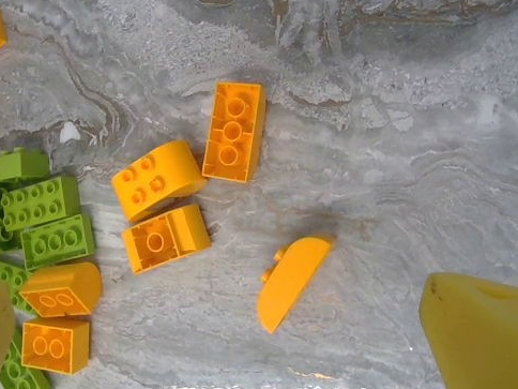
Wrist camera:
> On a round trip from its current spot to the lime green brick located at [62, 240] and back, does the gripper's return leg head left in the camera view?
no
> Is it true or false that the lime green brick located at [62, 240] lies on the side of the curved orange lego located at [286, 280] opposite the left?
false
